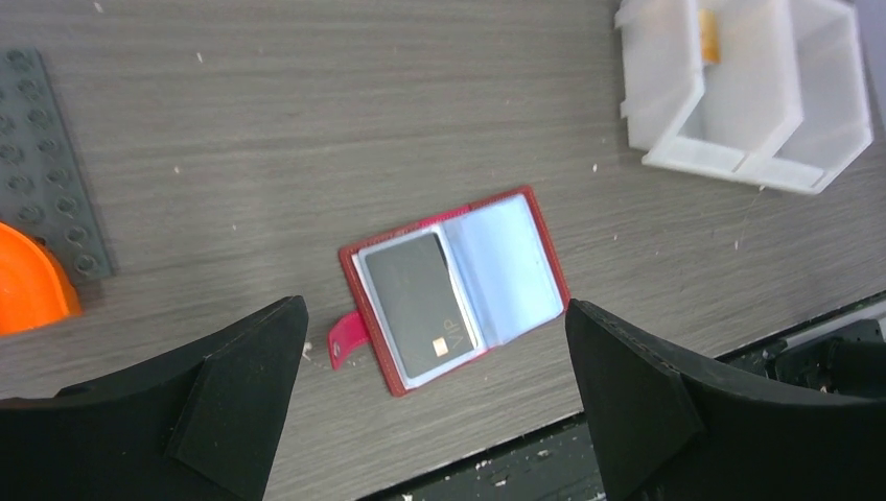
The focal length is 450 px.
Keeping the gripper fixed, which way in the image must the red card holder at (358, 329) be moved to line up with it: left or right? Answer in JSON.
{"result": "right"}
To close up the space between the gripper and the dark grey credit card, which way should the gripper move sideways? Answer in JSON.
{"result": "left"}
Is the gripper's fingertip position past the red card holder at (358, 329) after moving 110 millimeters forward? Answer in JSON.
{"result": true}
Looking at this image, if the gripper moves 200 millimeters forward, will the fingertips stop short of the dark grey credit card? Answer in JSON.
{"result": false}
